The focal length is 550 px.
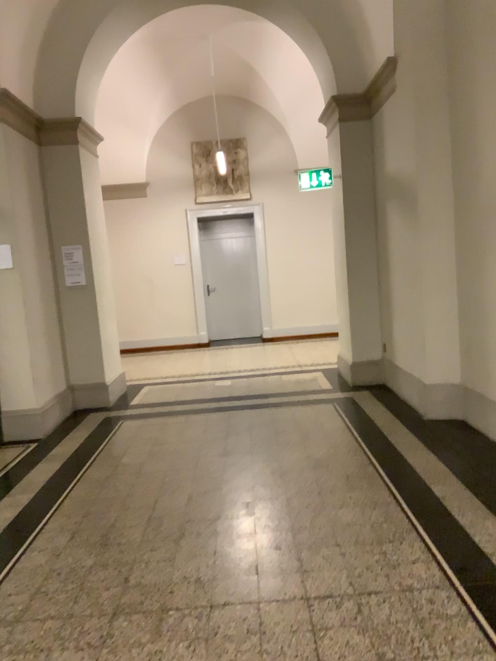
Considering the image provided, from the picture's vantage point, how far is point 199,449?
4242 millimetres

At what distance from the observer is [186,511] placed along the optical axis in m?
3.16

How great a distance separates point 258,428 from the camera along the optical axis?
15.3 ft

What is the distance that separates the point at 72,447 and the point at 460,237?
351 cm

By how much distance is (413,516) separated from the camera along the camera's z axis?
9.55 feet

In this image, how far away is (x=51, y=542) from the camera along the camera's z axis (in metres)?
2.92

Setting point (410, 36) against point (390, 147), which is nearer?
point (410, 36)

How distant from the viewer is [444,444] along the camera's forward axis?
3.94 meters

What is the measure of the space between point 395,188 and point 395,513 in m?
2.94

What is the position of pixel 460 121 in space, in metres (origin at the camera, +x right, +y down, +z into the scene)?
(1.56, -1.48, 4.03)

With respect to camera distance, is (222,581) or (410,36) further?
(410,36)

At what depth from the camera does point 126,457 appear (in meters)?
4.18

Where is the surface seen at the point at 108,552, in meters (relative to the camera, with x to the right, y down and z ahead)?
(-0.70, 1.15, 2.77)

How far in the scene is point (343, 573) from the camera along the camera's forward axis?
244cm

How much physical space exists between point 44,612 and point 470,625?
5.60ft

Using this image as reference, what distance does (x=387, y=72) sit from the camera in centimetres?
494

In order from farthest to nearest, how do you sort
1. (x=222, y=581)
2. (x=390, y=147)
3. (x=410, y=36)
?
(x=390, y=147) → (x=410, y=36) → (x=222, y=581)

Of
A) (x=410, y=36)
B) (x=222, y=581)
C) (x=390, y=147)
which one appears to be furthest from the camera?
(x=390, y=147)

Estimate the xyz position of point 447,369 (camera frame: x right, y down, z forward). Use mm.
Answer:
(1655, 381, 4555)

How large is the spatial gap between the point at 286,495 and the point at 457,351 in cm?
204

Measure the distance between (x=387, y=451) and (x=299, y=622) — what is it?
6.35ft

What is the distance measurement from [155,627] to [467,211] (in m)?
3.42
